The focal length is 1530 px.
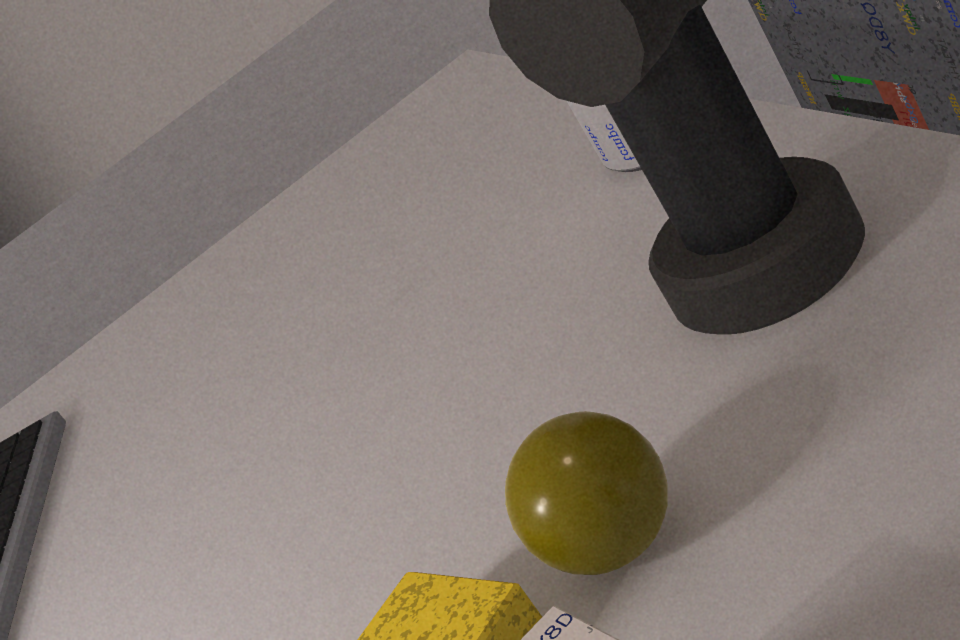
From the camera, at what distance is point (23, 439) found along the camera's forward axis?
1057 mm

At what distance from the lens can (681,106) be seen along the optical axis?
2.234ft

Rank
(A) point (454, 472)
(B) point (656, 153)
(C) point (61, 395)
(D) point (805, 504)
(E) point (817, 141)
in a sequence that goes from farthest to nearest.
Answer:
(C) point (61, 395) → (E) point (817, 141) → (A) point (454, 472) → (B) point (656, 153) → (D) point (805, 504)

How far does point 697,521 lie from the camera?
2.074 feet

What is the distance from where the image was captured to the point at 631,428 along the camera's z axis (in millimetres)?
621

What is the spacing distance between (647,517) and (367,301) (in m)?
0.41

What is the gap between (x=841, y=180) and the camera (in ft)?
2.38

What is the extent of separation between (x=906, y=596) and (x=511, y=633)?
15.6cm

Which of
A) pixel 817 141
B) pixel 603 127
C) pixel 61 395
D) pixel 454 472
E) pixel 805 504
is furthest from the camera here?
pixel 61 395

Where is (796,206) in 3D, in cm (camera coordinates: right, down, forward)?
(14.9, -5.3, 72.0)

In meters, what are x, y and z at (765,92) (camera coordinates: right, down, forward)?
(0.532, -0.424, 2.852)

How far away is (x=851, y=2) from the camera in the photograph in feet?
4.14

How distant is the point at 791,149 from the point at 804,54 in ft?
1.87

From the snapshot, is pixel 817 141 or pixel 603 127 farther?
pixel 603 127

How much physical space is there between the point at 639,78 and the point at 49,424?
1.885 feet

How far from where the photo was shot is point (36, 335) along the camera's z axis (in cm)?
396.6

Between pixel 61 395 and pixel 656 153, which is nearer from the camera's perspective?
pixel 656 153

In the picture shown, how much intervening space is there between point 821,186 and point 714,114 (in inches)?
2.88

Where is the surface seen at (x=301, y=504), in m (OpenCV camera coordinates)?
(-0.095, 0.098, 0.816)

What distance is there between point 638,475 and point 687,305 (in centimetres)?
14.7

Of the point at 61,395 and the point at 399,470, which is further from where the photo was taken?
the point at 61,395

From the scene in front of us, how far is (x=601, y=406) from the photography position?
739 millimetres

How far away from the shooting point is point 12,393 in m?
3.71
